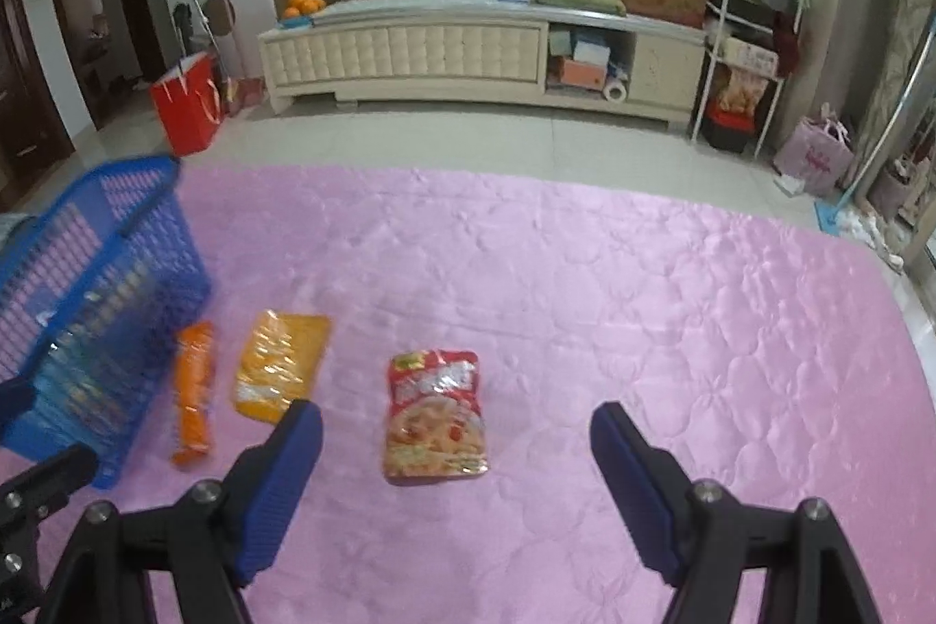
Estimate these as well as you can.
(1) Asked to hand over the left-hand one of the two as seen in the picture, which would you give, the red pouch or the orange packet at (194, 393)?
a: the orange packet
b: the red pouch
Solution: a
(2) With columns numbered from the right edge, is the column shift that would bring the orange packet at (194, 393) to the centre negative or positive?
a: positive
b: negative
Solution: b
